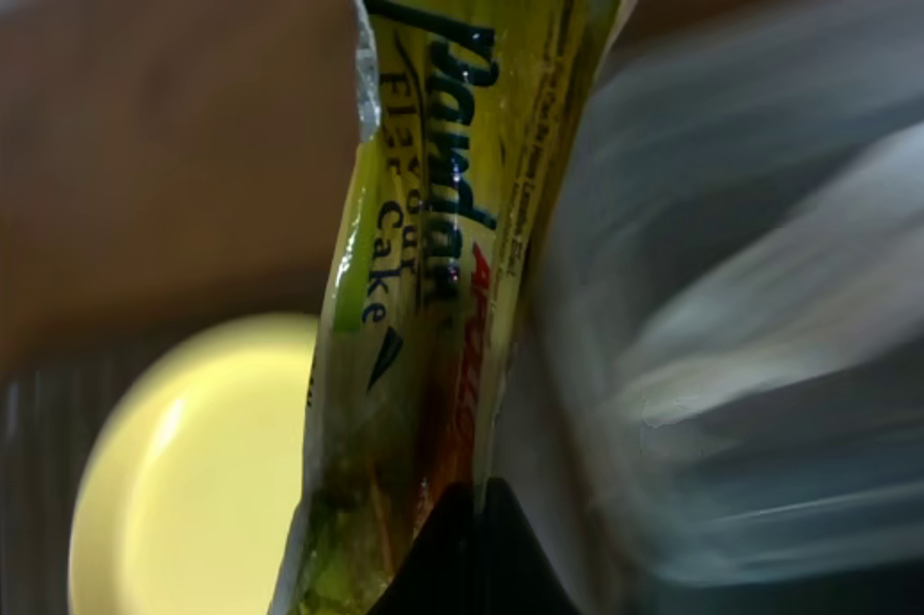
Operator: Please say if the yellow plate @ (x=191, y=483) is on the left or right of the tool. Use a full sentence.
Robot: Relative to the gripper, the yellow plate @ (x=191, y=483) is on the left.
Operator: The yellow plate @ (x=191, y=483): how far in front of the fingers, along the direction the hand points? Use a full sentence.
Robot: Looking down the gripper's axis, the fingertips are behind the yellow plate @ (x=191, y=483) by 0.120 m.
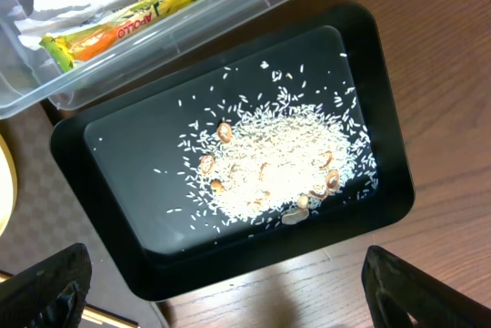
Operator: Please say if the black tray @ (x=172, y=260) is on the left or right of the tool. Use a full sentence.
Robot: Relative to the gripper, the black tray @ (x=172, y=260) is on the left.
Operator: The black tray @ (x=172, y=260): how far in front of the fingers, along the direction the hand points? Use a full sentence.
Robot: Looking down the gripper's axis, the fingertips are behind the black tray @ (x=172, y=260) by 0.171 m.
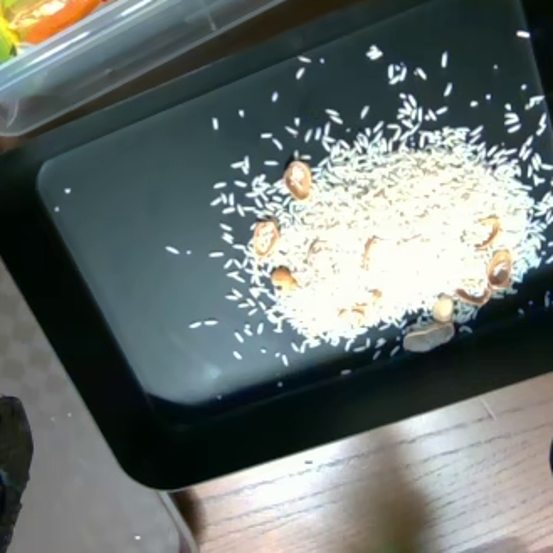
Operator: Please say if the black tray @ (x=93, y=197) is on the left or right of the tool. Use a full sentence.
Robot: Relative to the gripper, the black tray @ (x=93, y=197) is on the left.
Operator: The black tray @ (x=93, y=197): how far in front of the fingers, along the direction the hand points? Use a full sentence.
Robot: Looking down the gripper's axis, the fingertips are behind the black tray @ (x=93, y=197) by 0.190 m.
